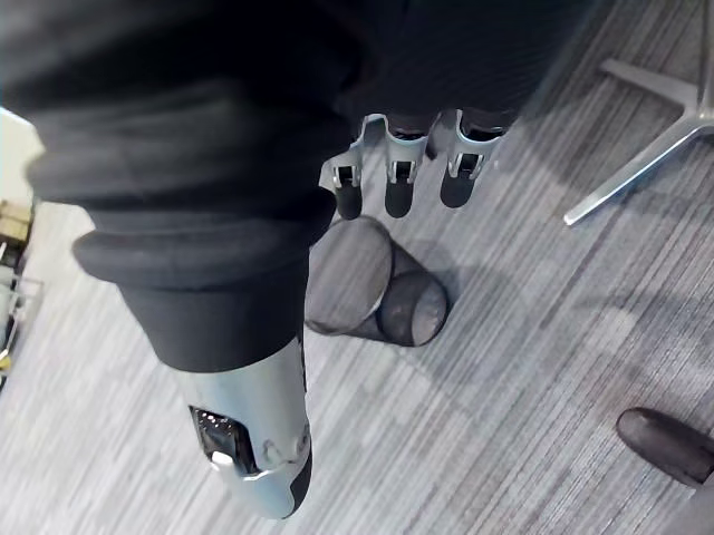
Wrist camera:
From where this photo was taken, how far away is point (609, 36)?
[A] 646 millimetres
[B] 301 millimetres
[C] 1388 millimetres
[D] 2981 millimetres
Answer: A
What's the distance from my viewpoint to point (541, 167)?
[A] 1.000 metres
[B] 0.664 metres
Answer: B
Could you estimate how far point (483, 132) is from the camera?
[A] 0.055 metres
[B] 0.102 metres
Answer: B
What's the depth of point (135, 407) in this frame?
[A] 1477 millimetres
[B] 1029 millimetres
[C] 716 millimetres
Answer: A
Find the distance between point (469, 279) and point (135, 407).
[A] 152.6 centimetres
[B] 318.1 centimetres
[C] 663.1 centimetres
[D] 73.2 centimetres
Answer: A
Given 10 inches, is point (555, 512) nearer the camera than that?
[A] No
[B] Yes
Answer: A
